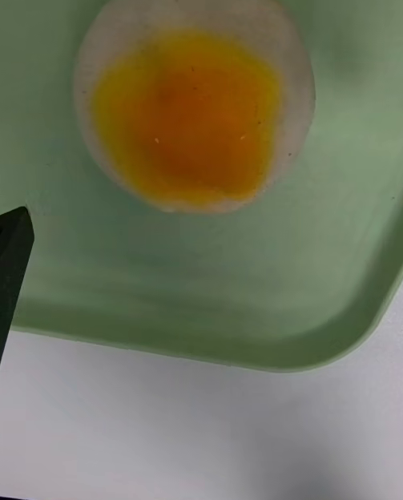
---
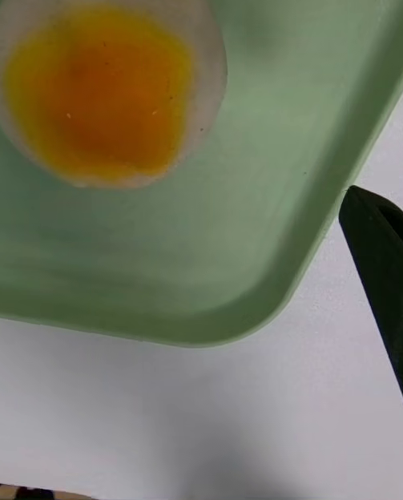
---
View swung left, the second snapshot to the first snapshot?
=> Yes
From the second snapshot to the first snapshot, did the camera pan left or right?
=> Left
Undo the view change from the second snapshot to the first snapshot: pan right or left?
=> Right
